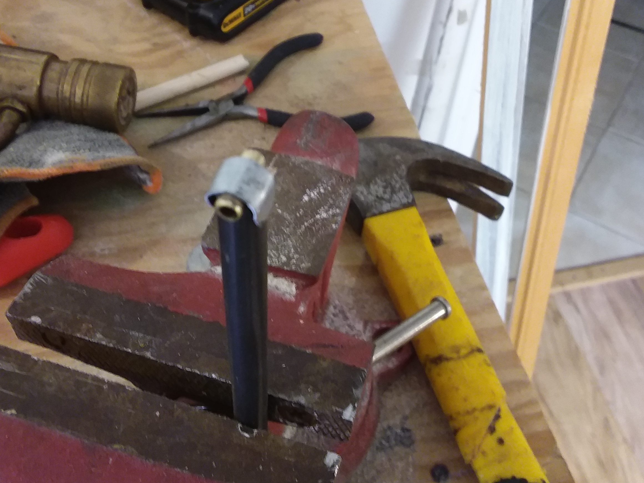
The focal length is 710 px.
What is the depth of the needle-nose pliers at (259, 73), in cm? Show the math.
Edge pixels: (158, 138), (372, 122)
True size across the line of sight ≈ 14.5 cm
Size in pixels = sqrt((372 - 158)^2 + (138 - 122)^2) = 215 px
Distance from the camera = focal length * true size / size in pixels = 710 * 14.5 / 215 = 47.9 cm
